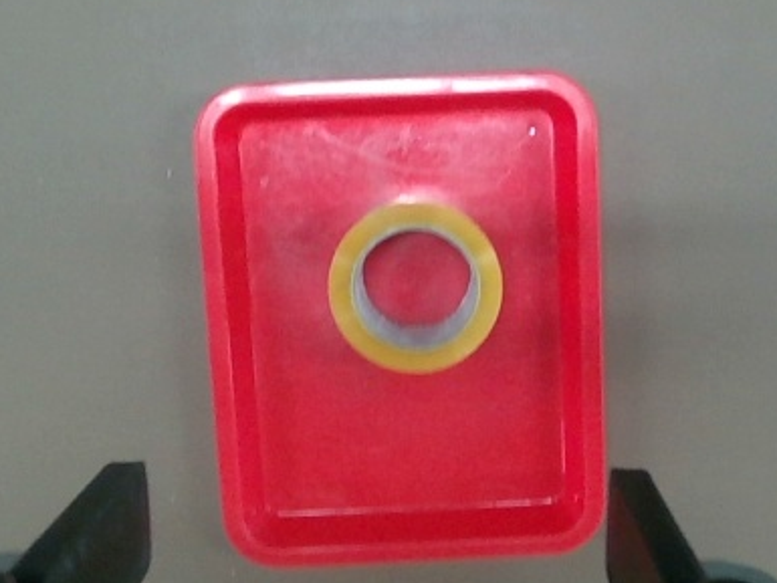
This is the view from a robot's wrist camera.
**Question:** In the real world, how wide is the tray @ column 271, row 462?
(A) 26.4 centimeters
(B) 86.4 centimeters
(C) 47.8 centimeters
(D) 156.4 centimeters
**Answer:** A

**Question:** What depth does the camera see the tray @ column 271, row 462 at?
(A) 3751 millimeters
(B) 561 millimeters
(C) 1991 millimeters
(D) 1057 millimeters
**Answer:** B

